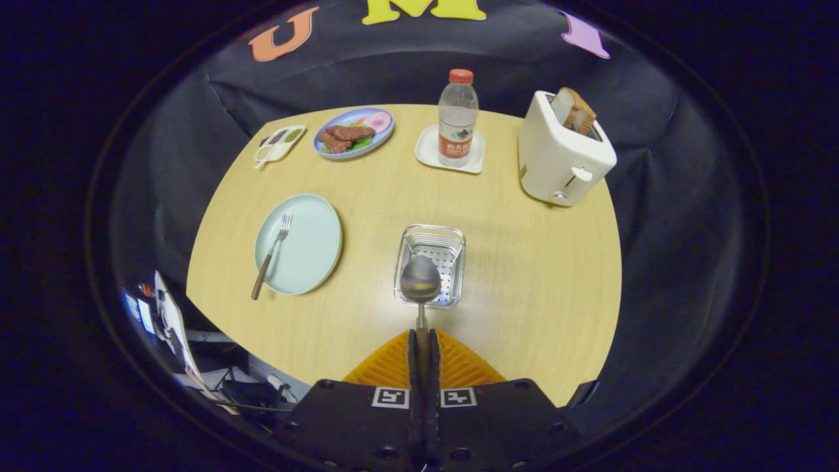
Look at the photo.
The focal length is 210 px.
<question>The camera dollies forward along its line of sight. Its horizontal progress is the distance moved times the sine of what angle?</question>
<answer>18°</answer>
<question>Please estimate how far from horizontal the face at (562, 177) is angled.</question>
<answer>88°</answer>
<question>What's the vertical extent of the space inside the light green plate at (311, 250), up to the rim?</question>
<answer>2.3 cm</answer>
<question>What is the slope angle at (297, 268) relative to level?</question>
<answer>4°</answer>
